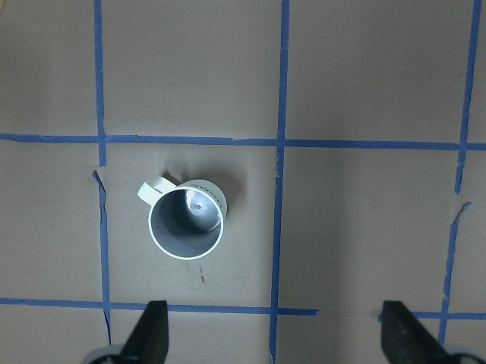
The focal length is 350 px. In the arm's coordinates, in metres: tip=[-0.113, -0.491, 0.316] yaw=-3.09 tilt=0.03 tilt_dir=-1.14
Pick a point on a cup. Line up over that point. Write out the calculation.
Cup: pixel (187, 211)
Where the gripper would land: (258, 204)
Error right in the picture ≈ -0.099 m
Error up in the picture ≈ -0.008 m
Picture right, in the arm's axes = (cos(yaw), sin(yaw)) = (cos(-3.09), sin(-3.09)) = (-0.999, -0.052)
Picture up, in the arm's axes = (-sin(yaw), cos(yaw)) = (0.052, -0.999)
Move = error right × picture right + error up × picture up = -0.099 × (-0.999, -0.052) + (-0.008) × (0.052, -0.999) = (0.098, 0.013) m
Goal = tip + move = (-0.113, -0.491) + (0.098, 0.013) = (-0.015, -0.478) m
Distance to move = √(0.098² + 0.013²) = 0.099 m
Already lined up (within 0.02 m)? 0.099 ≥ 0.02, so no
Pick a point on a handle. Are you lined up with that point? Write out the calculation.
Handle: pixel (153, 189)
Where the gripper would land: (258, 204)
Error right in the picture ≈ -0.121 m
Error up in the picture ≈ 0.032 m
Picture right, in the arm's axes = (cos(yaw), sin(yaw)) = (cos(-3.09), sin(-3.09)) = (-0.999, -0.052)
Picture up, in the arm's axes = (-sin(yaw), cos(yaw)) = (0.052, -0.999)
Move = error right × picture right + error up × picture up = -0.121 × (-0.999, -0.052) + 0.032 × (0.052, -0.999) = (0.123, -0.026) m
Goal = tip + move = (-0.113, -0.491) + (0.123, -0.026) = (0.010, -0.517) m
Distance to move = √(0.123² + (-0.026)²) = 0.126 m
Lined up (within 0.02 m)? 0.126 ≥ 0.02, so no
